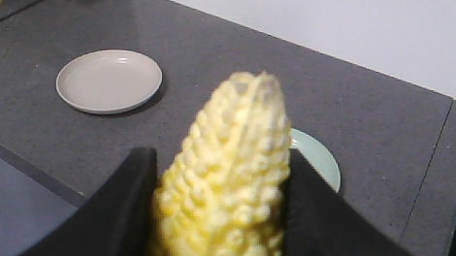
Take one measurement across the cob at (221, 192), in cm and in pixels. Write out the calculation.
True span: about 2.5 cm
Edges: (156, 189), (281, 195)
Span in the image = sqrt((281 - 156)^2 + (195 - 189)^2) = 125 px
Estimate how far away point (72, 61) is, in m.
0.965
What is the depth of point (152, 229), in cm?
7.9
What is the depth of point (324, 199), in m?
0.088
